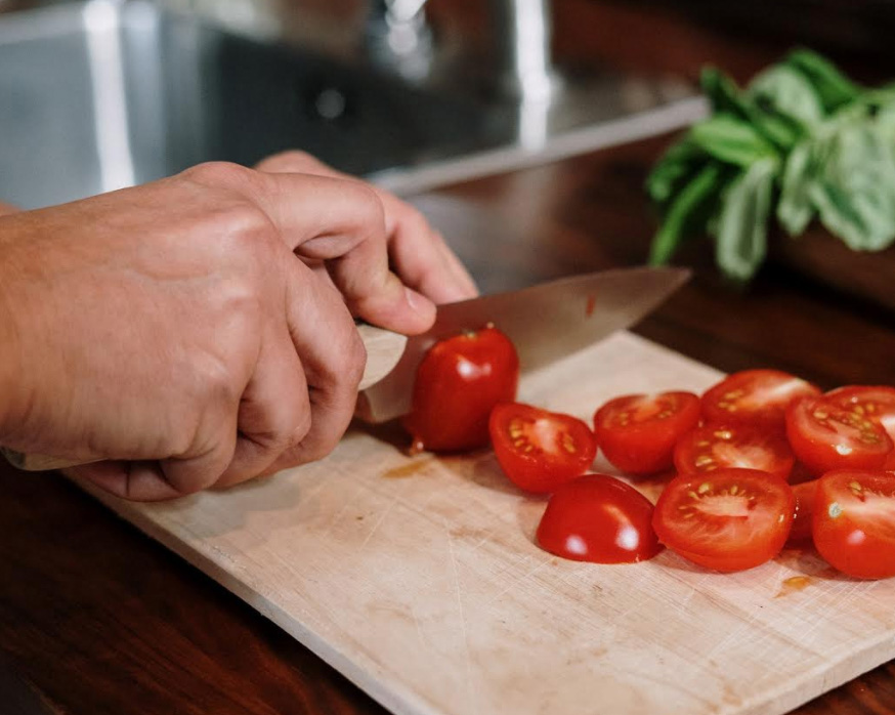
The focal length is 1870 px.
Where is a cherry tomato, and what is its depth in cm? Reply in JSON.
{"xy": [725, 517], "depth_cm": 50.5}
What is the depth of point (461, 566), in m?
0.516
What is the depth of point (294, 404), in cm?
50.0
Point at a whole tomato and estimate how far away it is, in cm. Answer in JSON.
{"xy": [461, 390], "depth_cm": 56.8}
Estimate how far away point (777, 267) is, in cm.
71.8
